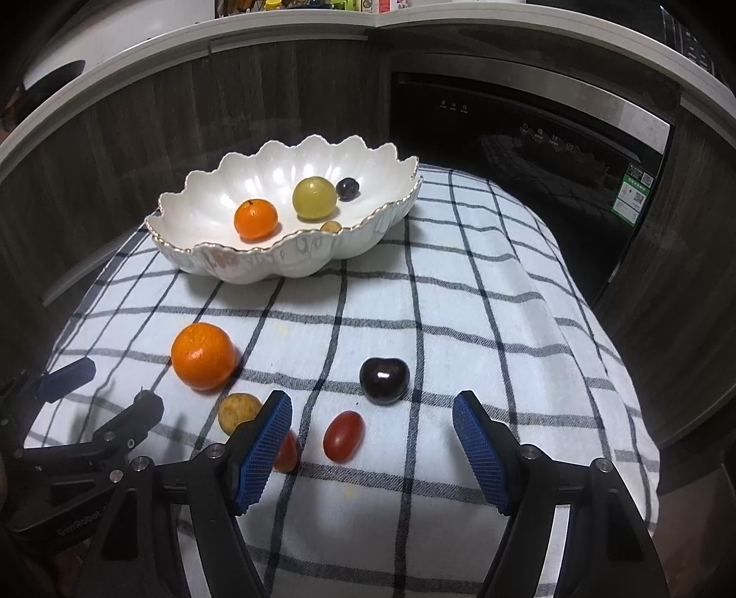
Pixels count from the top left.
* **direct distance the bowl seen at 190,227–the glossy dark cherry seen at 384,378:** 0.274 m
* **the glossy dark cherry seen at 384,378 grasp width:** 0.027 m
